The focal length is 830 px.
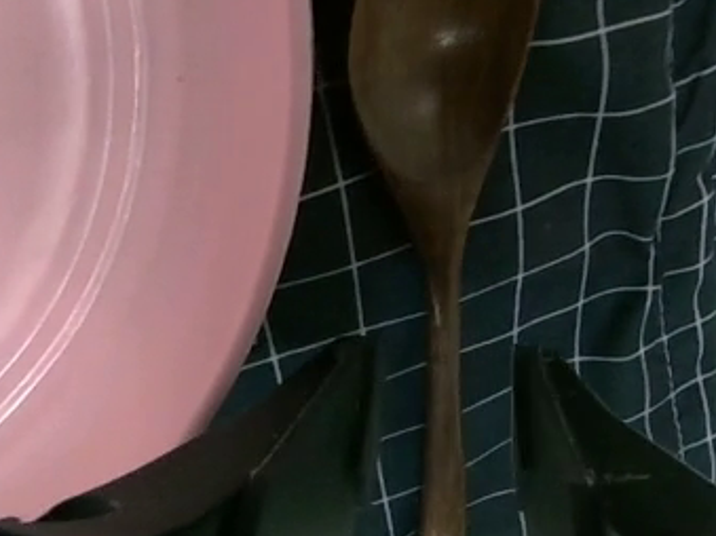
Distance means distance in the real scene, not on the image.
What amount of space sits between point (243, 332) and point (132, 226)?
0.023 meters

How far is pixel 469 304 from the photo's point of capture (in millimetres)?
167

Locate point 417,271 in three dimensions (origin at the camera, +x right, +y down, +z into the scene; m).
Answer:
(0.011, 0.001, 0.157)

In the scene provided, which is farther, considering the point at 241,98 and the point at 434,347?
the point at 434,347

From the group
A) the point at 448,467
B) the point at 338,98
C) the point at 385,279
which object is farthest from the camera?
the point at 448,467

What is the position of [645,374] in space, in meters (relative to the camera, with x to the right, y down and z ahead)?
(0.068, 0.025, 0.190)

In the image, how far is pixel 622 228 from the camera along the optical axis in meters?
0.172

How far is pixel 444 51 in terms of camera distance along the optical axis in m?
0.128

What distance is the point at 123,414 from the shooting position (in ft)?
0.428

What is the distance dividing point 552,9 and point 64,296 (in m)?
0.090

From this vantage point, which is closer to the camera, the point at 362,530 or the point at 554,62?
the point at 554,62

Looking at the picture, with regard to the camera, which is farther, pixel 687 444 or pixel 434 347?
pixel 687 444

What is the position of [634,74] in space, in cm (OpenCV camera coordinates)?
(5.1, -3.6, 14.9)

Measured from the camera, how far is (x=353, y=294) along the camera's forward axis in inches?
6.08

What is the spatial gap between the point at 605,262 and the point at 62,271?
108mm

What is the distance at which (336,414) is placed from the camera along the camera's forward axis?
126 millimetres

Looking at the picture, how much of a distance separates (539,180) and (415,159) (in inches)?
1.26

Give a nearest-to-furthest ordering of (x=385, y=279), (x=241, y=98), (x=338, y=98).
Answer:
1. (x=241, y=98)
2. (x=338, y=98)
3. (x=385, y=279)

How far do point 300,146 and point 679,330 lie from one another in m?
0.117

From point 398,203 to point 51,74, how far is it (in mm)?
57

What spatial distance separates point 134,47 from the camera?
0.115m

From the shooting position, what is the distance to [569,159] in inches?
6.13

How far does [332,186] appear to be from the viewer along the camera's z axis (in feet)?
0.459
